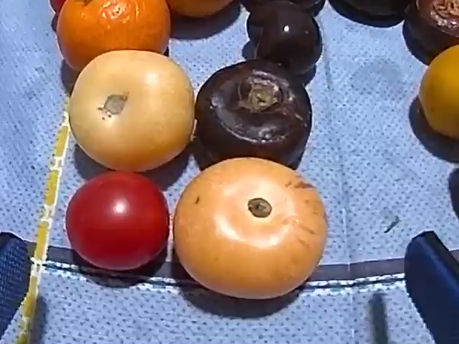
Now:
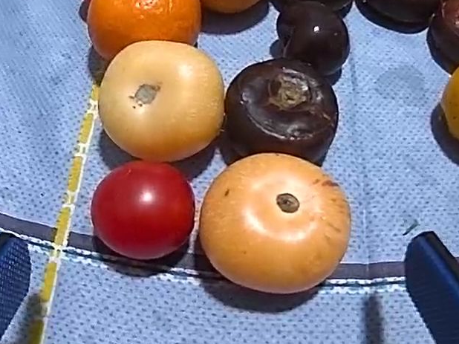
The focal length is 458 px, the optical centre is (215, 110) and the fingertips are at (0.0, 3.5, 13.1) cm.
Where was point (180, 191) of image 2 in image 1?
[153, 201]
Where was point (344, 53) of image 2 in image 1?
[317, 50]
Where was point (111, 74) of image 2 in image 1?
[79, 87]
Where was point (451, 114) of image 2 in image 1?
[429, 106]
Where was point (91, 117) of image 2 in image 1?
[66, 130]
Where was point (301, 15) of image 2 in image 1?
[271, 15]
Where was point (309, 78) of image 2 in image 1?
[280, 79]
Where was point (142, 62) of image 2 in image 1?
[109, 72]
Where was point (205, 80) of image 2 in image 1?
[172, 87]
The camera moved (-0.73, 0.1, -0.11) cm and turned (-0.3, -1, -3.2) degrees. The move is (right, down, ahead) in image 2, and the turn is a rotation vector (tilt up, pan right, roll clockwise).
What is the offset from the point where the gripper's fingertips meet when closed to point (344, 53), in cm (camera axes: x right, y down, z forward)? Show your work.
Same point in image 1: (317, 50)
Lens distortion: too large to triangulate
Estimated depth ~ 17.7 cm
Right of the camera ~ 5.1 cm
Down from the camera ~ -2.3 cm
From the fingertips = (right, down, depth) - fingertips = (5.1, -2.3, 17.7) - (0.0, 3.5, 13.1) = (5.1, -5.8, 4.6) cm
Between the fingers? no
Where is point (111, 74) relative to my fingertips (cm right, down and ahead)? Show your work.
Same point in image 1: (79, 87)
Lens distortion: small
Without the rotation = (79, 87) rotated by (0.3, 1, 3.2) degrees = (89, 77)
Parallax in x = 89 - 111 = -22 px
Pixels from centre = 89 - 215 = -126 px
Depth = (focal length * move right - pixels from centre * move ahead) / parallax = (458 * (-0.73) - (-126) * (-0.11)) / (-22) = (-334.34 - 13.86) / (-22) = -348.2 / (-22) = 15.8 cm
Right of the camera = (x - centre x) * depth / focal length = (111 - 215) * 15.8 / 458 = -3.6 cm
Down from the camera = (y - centre y) * depth / focal length = (74 - 110) * 15.8 / 458 = -1.2 cm
From the fingertips = (right, down, depth) - fingertips = (-3.6, -1.2, 15.8) - (0.0, 3.5, 13.1) = (-3.6, -4.7, 2.7) cm
Between the fingers? no
